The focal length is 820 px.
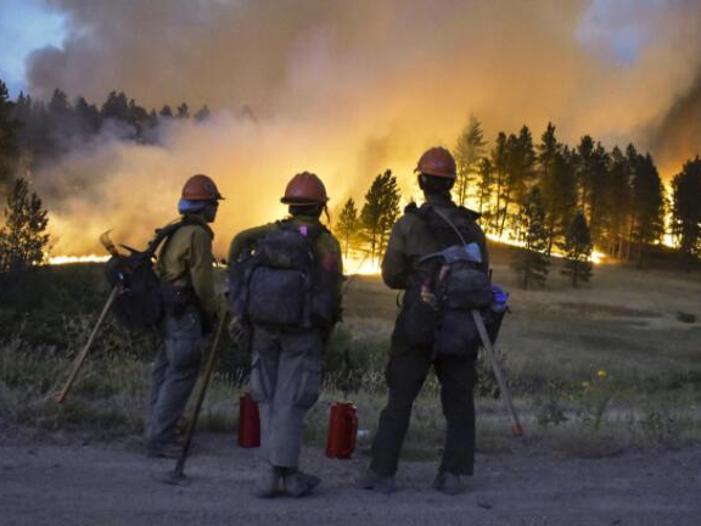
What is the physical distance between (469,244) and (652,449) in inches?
119

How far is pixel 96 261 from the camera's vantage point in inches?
2457

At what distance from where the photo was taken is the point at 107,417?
23.8 ft

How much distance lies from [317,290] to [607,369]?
30.1m

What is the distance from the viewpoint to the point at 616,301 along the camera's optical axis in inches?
2682

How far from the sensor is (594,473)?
22.0ft

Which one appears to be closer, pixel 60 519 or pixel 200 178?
pixel 60 519

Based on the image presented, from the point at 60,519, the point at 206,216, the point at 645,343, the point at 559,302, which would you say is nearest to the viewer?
the point at 60,519

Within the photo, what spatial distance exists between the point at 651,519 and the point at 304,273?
2.82 meters

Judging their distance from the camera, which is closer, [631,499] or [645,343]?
[631,499]

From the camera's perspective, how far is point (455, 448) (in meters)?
6.00

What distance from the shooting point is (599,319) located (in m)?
56.7

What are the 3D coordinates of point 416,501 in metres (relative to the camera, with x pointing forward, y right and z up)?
(5.74, 0.46, -1.66)

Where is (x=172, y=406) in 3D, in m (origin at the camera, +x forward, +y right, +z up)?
(6.71, -1.46, -1.17)

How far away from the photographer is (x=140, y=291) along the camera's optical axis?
22.0ft

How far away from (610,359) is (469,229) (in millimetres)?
33913

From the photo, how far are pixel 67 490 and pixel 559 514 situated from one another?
3.22 m

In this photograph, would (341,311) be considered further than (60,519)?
Yes

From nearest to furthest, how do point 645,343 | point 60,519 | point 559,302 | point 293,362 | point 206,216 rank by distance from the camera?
1. point 60,519
2. point 293,362
3. point 206,216
4. point 645,343
5. point 559,302

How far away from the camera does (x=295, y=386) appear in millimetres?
5816

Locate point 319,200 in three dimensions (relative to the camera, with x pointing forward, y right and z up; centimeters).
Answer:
(614, -23, 47)

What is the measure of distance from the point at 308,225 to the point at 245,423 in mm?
2052

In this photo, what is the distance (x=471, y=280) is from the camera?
573 cm
